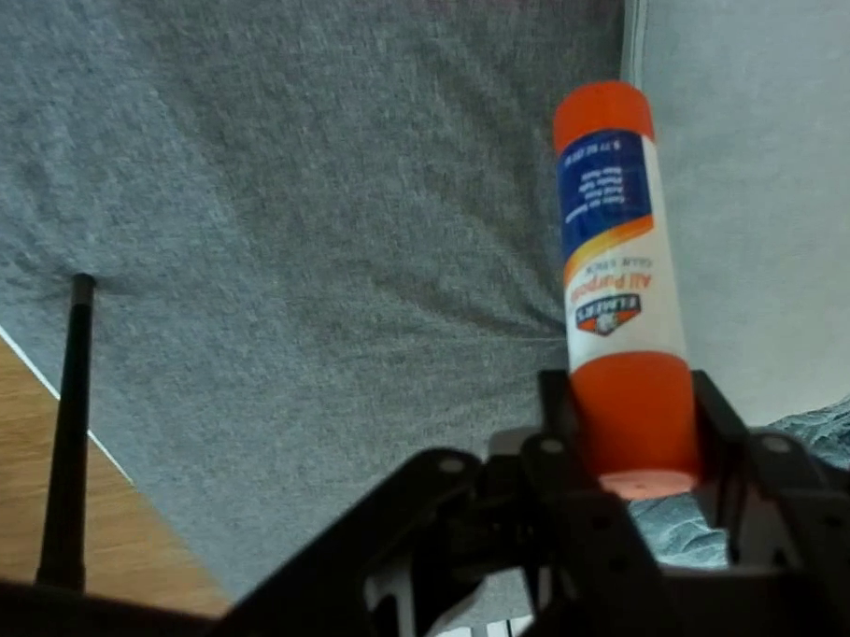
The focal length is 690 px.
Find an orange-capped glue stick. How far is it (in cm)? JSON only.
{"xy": [627, 344], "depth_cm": 15.3}
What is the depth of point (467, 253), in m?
0.743
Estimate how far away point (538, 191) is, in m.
0.706
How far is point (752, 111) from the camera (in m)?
0.451
